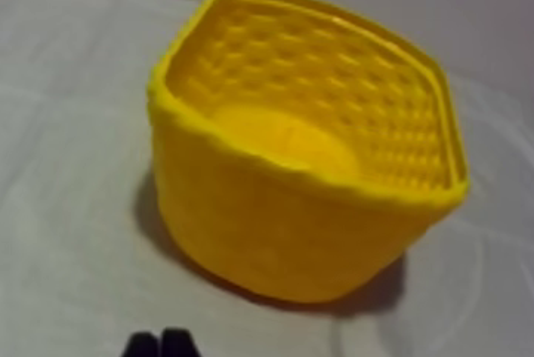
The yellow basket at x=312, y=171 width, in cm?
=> 16
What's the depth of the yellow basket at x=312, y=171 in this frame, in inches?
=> 10
